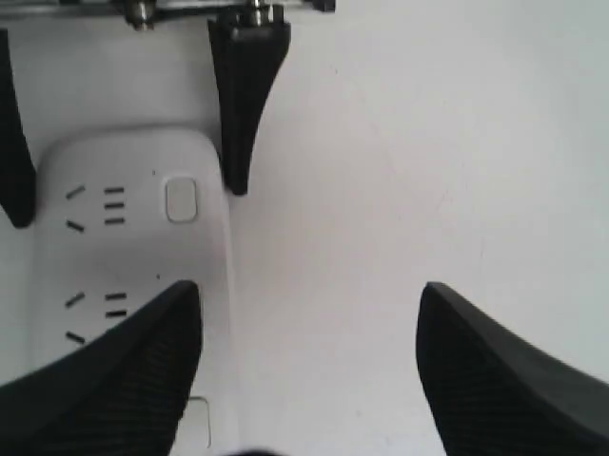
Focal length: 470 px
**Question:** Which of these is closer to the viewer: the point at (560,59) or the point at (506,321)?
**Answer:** I'd say the point at (506,321).

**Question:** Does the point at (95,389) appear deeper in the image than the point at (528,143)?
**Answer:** no

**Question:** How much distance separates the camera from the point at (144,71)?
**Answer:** 22.4 cm from the camera.

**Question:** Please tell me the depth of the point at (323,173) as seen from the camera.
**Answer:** Maybe 21.7 cm.

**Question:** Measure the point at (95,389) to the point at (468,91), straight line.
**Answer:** roughly 21.7 cm

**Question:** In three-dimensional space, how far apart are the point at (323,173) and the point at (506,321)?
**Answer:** Somewhere around 10.4 cm.

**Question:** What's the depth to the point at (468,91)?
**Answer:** Approximately 23.4 cm.

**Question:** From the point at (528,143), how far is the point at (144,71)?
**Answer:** It comes to 18.8 cm.

